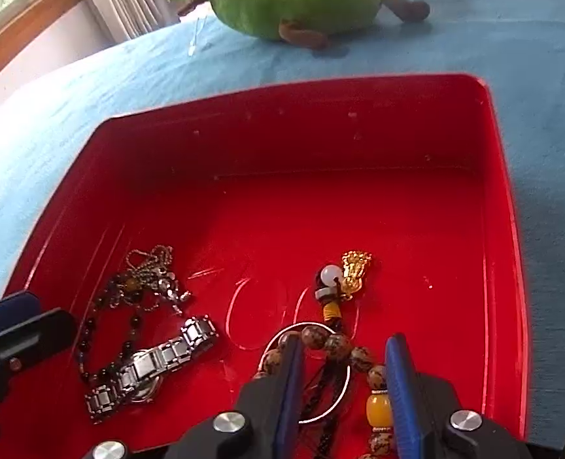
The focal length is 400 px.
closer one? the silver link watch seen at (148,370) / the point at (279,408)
the point at (279,408)
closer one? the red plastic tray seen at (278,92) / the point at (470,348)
the point at (470,348)
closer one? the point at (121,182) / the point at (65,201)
the point at (65,201)
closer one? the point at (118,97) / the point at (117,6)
the point at (118,97)
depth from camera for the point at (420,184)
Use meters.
0.225 m
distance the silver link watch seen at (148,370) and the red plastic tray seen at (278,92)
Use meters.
0.166 m
